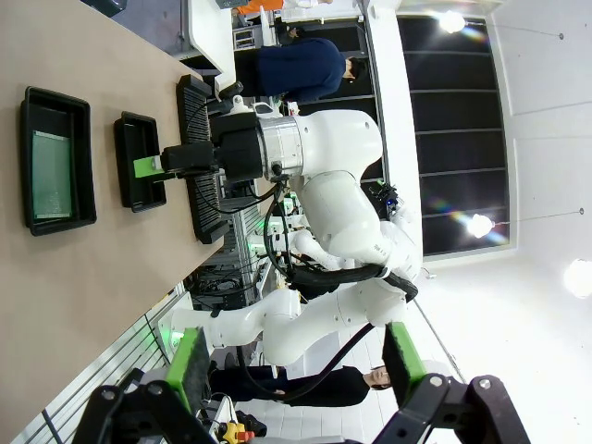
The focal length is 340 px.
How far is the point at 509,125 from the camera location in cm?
450.2

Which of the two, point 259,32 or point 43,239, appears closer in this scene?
point 43,239

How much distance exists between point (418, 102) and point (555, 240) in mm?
2974

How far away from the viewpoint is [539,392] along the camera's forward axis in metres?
2.090

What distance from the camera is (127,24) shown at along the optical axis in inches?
79.40

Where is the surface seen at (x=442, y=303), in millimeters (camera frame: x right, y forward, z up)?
(1907, 4009, -1010)

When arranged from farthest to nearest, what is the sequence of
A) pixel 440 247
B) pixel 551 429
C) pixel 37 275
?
1. pixel 440 247
2. pixel 551 429
3. pixel 37 275

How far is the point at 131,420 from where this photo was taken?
8.4 centimetres

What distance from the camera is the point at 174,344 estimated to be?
0.921 metres

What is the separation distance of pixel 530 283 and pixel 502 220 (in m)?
1.599

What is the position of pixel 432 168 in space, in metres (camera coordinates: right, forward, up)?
(2.184, 5.028, 0.929)

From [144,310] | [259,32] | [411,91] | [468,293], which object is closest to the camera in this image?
[144,310]

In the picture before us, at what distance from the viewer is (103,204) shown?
0.507m

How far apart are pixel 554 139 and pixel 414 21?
2.881 meters

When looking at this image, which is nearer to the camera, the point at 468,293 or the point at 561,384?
the point at 561,384

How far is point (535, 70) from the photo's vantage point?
348.6cm

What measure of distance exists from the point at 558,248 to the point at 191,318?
470.5cm

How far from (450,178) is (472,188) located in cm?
44.6

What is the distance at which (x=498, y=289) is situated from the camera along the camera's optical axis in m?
3.926

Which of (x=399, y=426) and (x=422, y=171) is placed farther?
(x=422, y=171)

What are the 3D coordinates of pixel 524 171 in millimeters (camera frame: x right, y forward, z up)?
(3531, 4308, 854)

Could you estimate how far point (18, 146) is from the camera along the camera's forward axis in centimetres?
31.0

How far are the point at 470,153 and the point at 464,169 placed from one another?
0.297 meters
